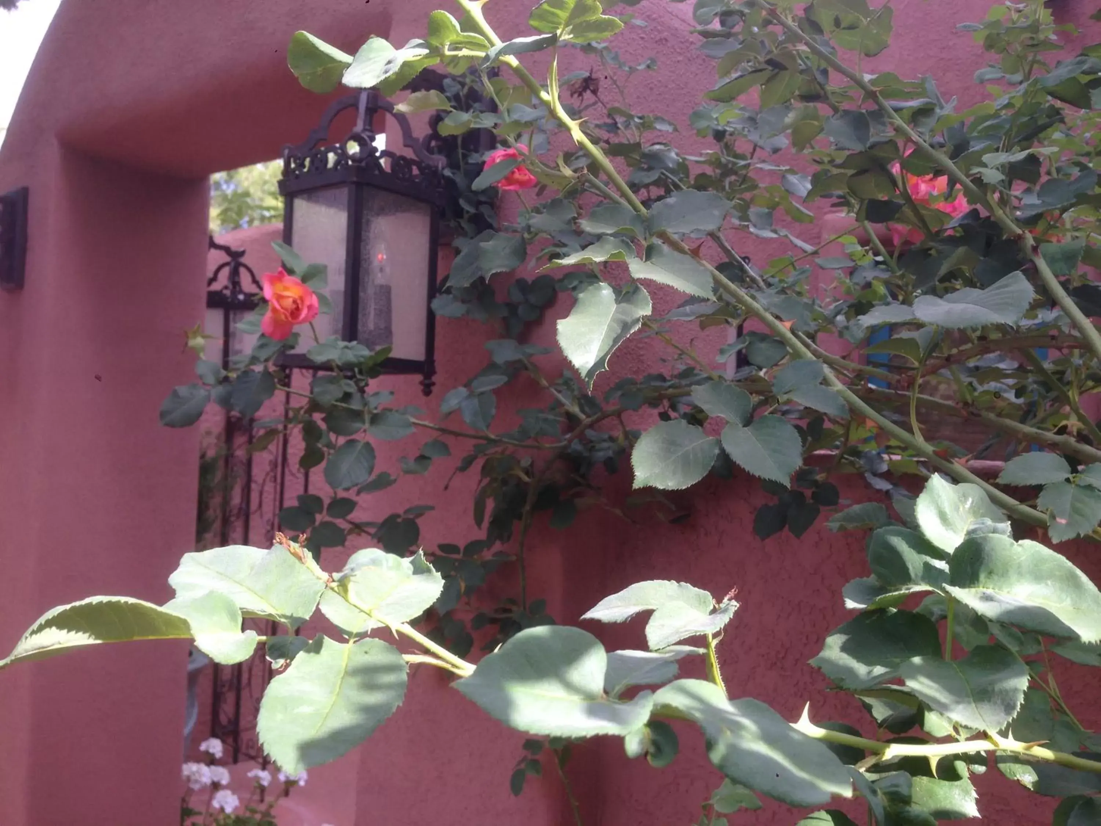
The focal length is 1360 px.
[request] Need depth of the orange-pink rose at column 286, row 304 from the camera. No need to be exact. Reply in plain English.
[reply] Roughly 6 ft from the viewpoint.
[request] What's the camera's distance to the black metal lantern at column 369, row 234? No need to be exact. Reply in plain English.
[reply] Roughly 6 ft from the viewpoint.
